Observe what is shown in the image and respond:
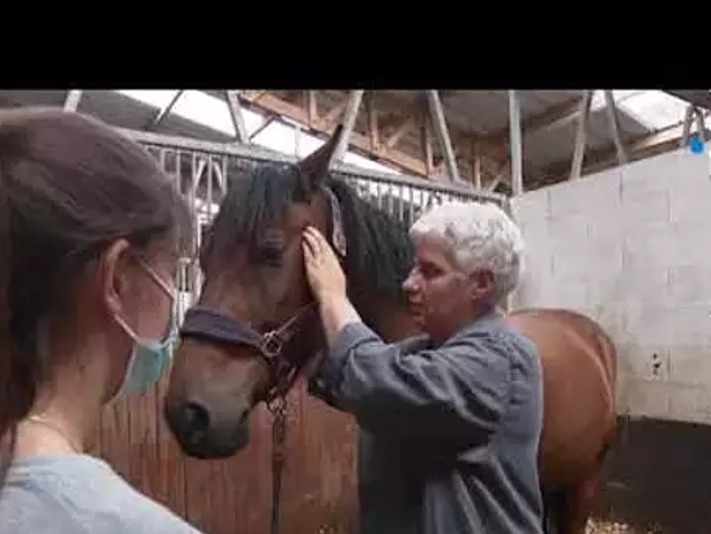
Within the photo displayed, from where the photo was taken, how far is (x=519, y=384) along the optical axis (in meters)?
0.89

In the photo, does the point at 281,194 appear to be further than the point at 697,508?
No

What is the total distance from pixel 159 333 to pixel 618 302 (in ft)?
7.51

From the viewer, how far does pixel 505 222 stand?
3.22ft

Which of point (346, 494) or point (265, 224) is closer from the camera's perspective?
point (265, 224)

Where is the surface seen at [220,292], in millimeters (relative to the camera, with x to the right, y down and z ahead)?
(-179, 34, 1148)

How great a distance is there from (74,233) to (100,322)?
0.16ft

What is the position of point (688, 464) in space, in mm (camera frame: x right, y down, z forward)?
(867, 515, 2312)

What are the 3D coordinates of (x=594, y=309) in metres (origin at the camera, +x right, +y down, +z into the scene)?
(0.72, 0.13, 2.64)

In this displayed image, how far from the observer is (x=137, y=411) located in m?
1.94

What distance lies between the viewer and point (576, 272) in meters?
2.69

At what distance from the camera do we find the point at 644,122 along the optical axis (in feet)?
11.6

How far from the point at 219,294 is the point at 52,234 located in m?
0.77

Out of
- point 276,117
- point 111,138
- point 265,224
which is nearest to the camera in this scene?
point 111,138

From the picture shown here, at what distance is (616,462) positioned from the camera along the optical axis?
8.31 ft

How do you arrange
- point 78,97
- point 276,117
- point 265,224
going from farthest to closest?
point 276,117 > point 78,97 > point 265,224

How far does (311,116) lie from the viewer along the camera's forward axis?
3669mm

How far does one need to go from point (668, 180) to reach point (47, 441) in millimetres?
2281

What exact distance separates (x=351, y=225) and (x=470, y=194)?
61.2 inches

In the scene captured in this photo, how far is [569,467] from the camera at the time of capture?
76.3 inches

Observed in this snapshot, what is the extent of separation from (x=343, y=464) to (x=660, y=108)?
2.01 metres

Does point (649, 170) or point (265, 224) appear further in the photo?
point (649, 170)

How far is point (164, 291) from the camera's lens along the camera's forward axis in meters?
0.43
